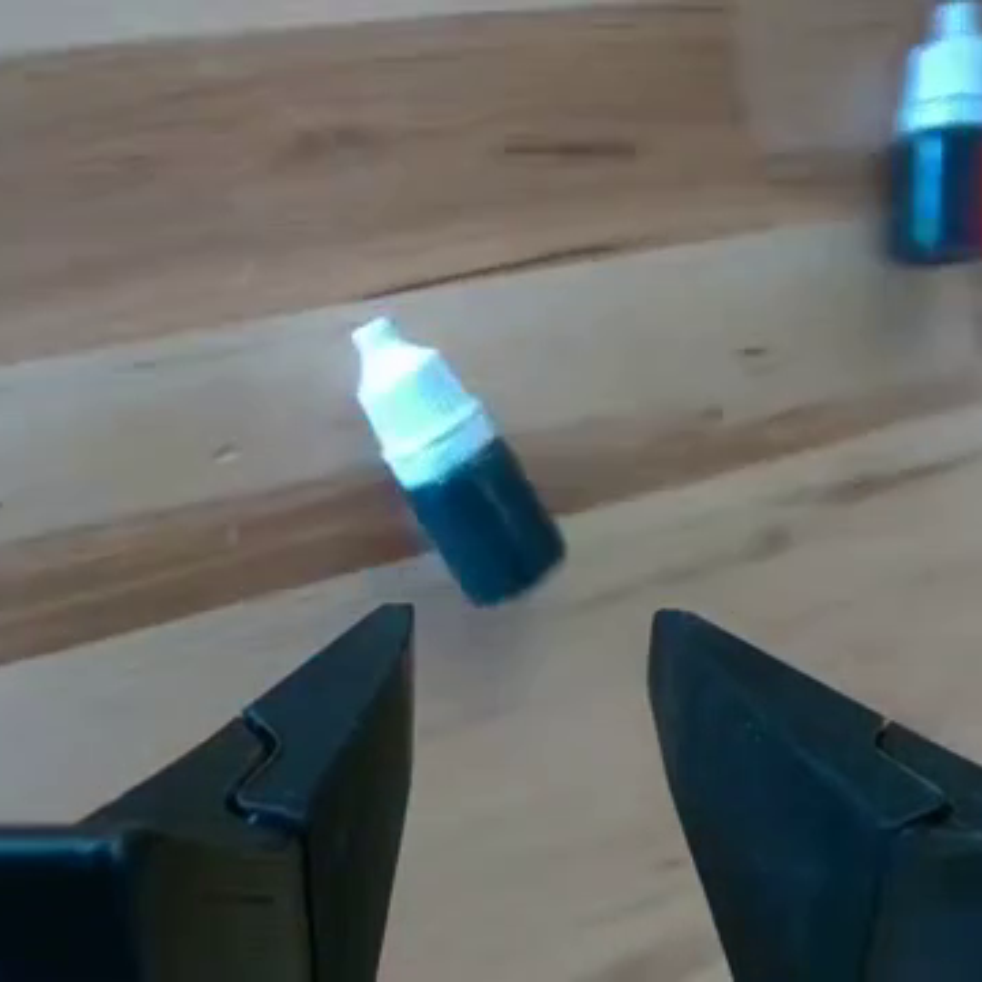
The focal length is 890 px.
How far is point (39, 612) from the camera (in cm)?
13.7
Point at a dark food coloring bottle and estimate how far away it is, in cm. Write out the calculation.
Position in the image: (489, 522)
Edges: (367, 326), (526, 587)
Span in pixels = sqrt((526 - 367)^2 + (587 - 326)^2) = 306 px
Real span ≈ 5.0 cm
Depth = focal length * real span / span in pixels = 890 * 5.0 / 306 = 14.5 cm
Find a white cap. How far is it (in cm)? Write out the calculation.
Position in the image: (426, 418)
Edges: (364, 328), (455, 464)
Span in pixels = sqrt((455 - 364)^2 + (464 - 328)^2) = 164 px
Real span ≈ 2.7 cm
Depth = focal length * real span / span in pixels = 890 * 2.7 / 164 = 14.7 cm
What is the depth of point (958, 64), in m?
0.167
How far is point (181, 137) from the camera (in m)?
0.139
